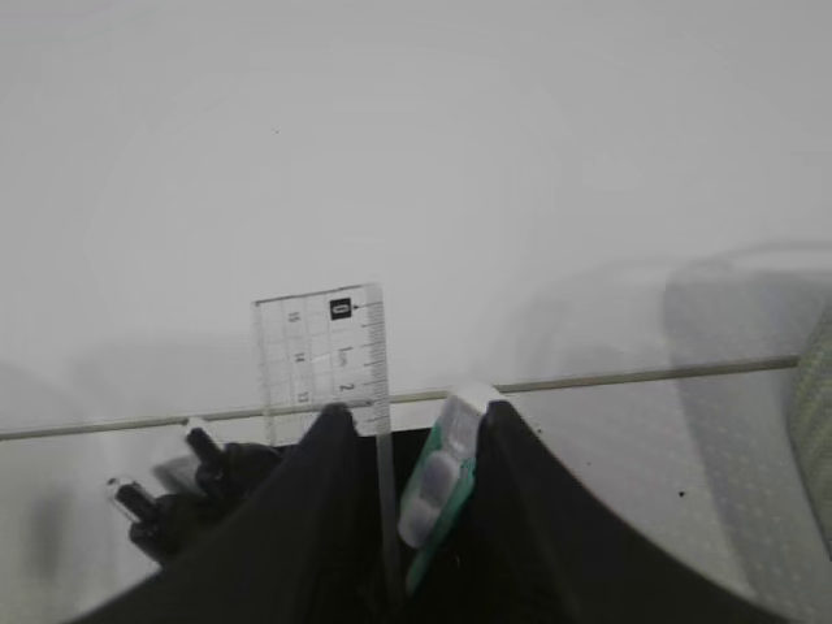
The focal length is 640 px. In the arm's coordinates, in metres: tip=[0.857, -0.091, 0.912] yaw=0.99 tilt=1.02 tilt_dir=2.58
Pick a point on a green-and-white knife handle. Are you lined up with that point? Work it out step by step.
Green-and-white knife handle: pixel (436, 480)
Where the gripper would land, going straight down: (413, 487)
Gap right in the picture ≈ 0.005 m
Gap up in the picture ≈ 0.001 m
Picture right, in the arm's axes = (cos(yaw), sin(yaw)) = (cos(0.99), sin(0.99)) = (0.549, 0.836)
Picture up, in the arm's axes = (-sin(yaw), cos(yaw)) = (-0.836, 0.549)
Move = gap right · picture right + gap up · picture up = 0.005 · (0.549, 0.836) + 0.001 · (-0.836, 0.549) = (0.002, 0.005) m
Goal = tip + move = (0.857, -0.091) + (0.002, 0.005) = (0.859, -0.086) m
Length of the move = √(0.002² + 0.005²) = 0.005 m
Lined up (within 0.02 m)? 0.005 < 0.02, so yes
